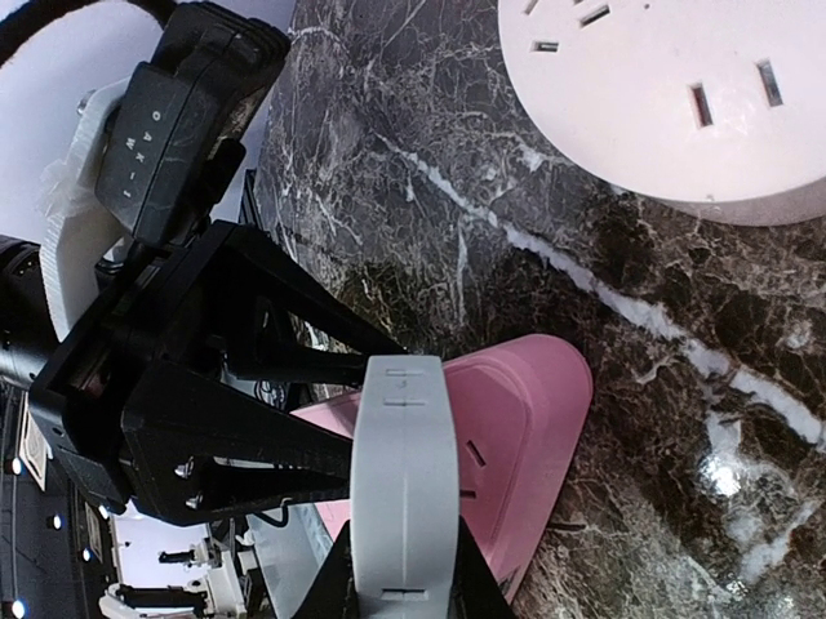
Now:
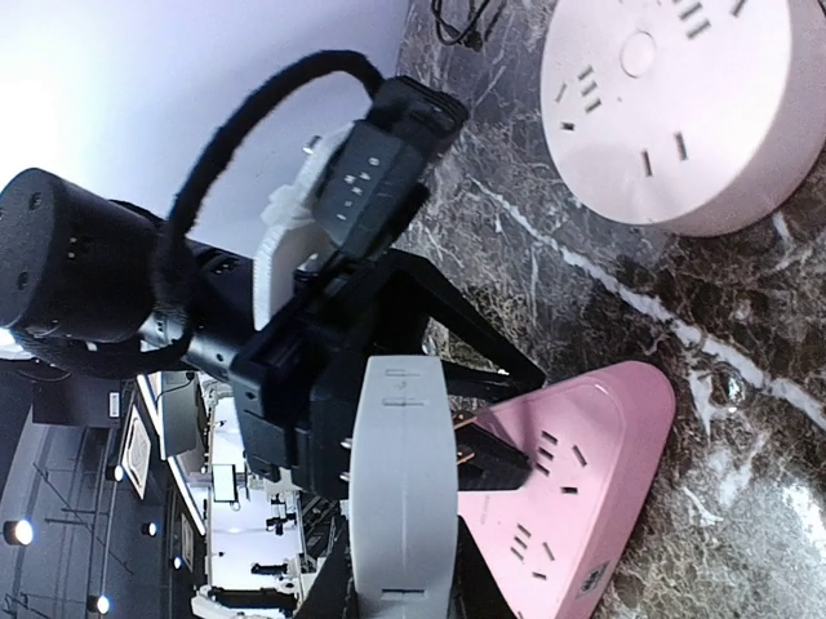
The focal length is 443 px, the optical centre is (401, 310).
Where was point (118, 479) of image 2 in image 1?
[16, 472]
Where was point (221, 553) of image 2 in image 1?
[127, 543]
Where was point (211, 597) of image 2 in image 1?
[119, 597]
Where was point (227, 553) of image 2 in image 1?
[134, 543]
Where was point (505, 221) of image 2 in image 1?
[420, 186]
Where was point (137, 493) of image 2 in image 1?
[38, 485]
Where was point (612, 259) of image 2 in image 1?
[587, 245]
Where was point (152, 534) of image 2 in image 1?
[58, 527]
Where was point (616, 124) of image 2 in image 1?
[638, 42]
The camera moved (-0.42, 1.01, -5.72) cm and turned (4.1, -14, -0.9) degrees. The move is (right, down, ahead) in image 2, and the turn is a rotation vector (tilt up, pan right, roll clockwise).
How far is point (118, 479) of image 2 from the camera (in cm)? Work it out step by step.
Match in image 1: (16, 472)
Lens distortion: too large to triangulate
Estimated depth ≈ 394.1 cm
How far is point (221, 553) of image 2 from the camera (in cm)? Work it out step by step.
Match in image 1: (127, 543)
Lens distortion: too large to triangulate
Estimated depth ≈ 266.0 cm
